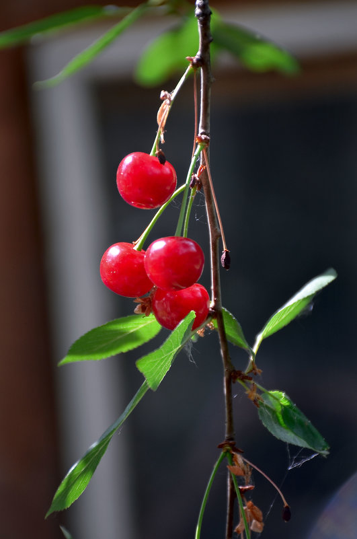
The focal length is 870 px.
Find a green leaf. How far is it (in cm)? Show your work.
Pixel: (90, 461)
Edge pixels: (46, 517), (146, 384)
Size in the image = sqrt((146 - 46)^2 + (517 - 384)^2) = 166 px
Real size: about 5.3 cm
Distance = focal length * real size / size in the image = 870 * 5.3 / 166 = 27.8 cm
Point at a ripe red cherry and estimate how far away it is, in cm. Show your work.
Pixel: (174, 262)
Edge pixels: (144, 264), (204, 260)
Size in the image = sqrt((204 - 144)^2 + (264 - 260)^2) = 60 px
Real size: about 1.8 cm
Distance = focal length * real size / size in the image = 870 * 1.8 / 60 = 26.1 cm
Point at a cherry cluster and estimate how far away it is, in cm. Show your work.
Pixel: (161, 256)
Edge pixels: (134, 153), (173, 328)
Size in the image = sqrt((173 - 134)^2 + (328 - 153)^2) = 179 px
Real size: about 5.7 cm
Distance = focal length * real size / size in the image = 870 * 5.7 / 179 = 27.7 cm
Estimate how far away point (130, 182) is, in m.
0.278
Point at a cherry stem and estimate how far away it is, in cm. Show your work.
Pixel: (214, 199)
Edge pixels: (204, 148), (226, 250)
Size in the image = sqrt((226 - 204)^2 + (250 - 148)^2) = 104 px
Real size: about 3.1 cm
Distance = focal length * real size / size in the image = 870 * 3.1 / 104 = 25.9 cm
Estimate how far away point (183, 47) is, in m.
0.400
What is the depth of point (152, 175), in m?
0.276
